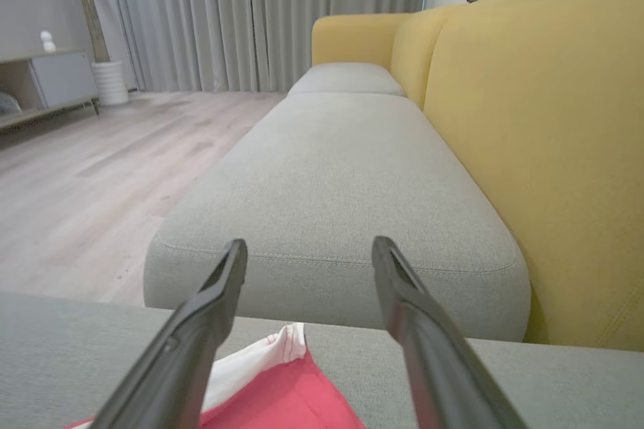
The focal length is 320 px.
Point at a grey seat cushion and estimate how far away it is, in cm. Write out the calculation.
Pixel: (343, 173)
Edge pixels: (186, 194), (502, 222)
Size in pixels = √((502 − 186)² + (222 − 194)²) = 317 px
True size ≈ 51.6 cm
Distance = focal length × true size ÷ size in pixels = 320 × 51.6 ÷ 317 = 52.1 cm
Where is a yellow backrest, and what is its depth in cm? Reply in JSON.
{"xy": [572, 92], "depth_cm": 41.7}
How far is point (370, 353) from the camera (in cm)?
25.9
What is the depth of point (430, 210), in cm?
48.1
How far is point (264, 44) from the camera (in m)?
3.106
